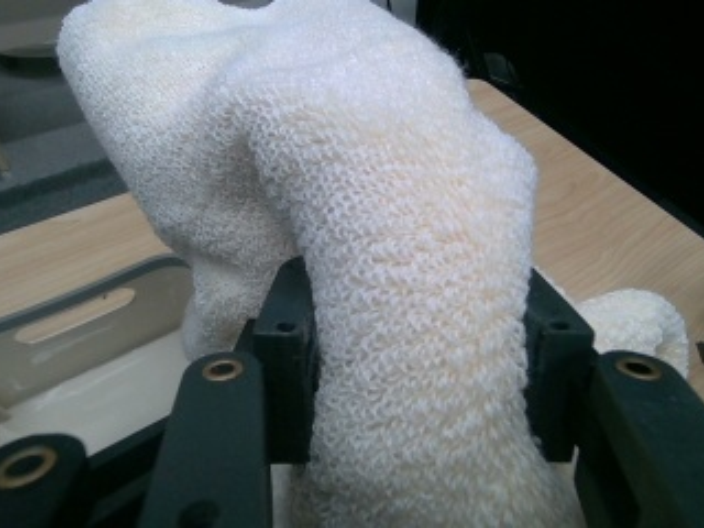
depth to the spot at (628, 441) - 60 millimeters.
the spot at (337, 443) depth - 76 millimeters.
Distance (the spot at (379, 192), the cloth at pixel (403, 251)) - 11 millimeters.
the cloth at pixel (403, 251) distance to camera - 78 millimeters.
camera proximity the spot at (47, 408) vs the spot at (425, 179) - The spot at (425, 179).
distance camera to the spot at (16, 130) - 1461 millimeters.
